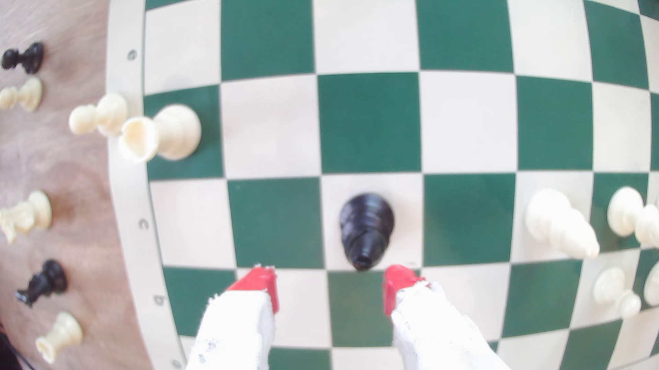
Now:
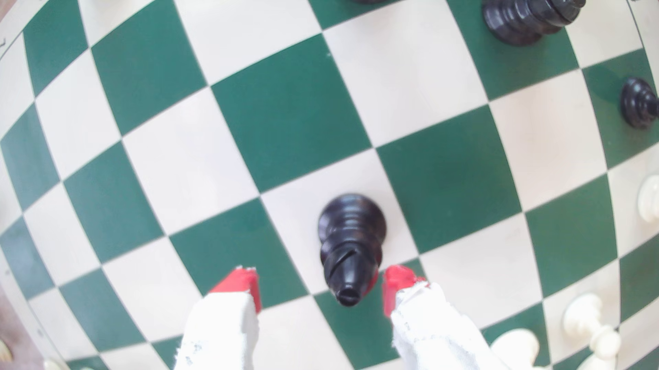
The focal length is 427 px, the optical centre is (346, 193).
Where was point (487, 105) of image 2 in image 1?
[639, 16]
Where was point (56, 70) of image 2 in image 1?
out of view
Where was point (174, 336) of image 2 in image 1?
[359, 70]
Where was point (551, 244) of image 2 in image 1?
out of view
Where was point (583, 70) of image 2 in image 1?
out of view
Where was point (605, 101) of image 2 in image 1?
out of view
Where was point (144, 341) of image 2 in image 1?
[311, 70]
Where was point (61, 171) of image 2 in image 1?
out of view
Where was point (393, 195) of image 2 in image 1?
[587, 31]
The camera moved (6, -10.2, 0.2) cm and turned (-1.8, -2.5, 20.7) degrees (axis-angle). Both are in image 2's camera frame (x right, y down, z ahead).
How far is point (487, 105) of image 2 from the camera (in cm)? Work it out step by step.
Same point in image 1: (639, 16)
Lens distortion: too large to triangulate
Depth ≈ 11.6 cm
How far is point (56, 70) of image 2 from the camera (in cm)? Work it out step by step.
Same point in image 1: out of view, so can't triangulate
Depth ≈ 11.4 cm
